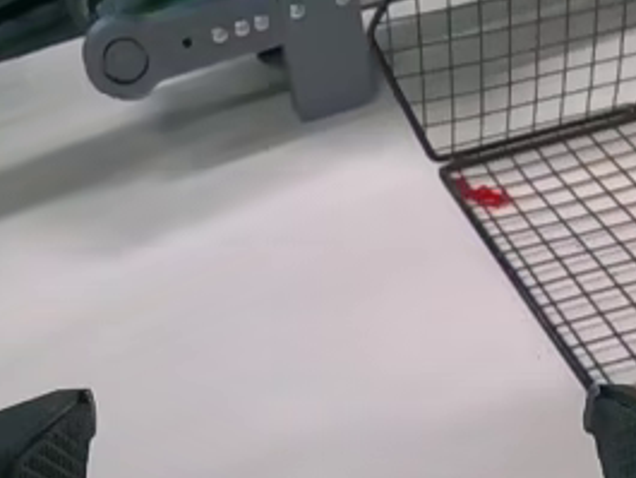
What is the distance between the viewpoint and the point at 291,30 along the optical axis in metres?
0.483

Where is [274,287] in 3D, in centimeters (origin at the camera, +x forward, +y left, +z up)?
(38.9, 1.7, -2.0)

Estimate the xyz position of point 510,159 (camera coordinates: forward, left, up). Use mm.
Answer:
(443, -86, 35)

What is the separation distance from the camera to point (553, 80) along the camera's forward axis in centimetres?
49.3

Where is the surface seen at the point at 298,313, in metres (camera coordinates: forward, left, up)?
(0.372, 0.007, -0.029)

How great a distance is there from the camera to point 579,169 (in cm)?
42.7

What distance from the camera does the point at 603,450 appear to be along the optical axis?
9.9 centimetres

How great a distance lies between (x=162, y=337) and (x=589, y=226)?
0.175m

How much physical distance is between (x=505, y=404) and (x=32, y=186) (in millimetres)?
299

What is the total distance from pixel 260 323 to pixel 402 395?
0.073 metres

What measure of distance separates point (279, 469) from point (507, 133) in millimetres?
220

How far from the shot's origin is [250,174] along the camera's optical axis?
47.3 centimetres

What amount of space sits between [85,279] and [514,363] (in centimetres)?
19.6

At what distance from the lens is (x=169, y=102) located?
56.1 cm

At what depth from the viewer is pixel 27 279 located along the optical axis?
42.9 centimetres

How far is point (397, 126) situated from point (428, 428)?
0.702 ft

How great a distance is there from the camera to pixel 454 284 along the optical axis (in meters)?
0.370

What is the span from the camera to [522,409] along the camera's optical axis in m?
0.309
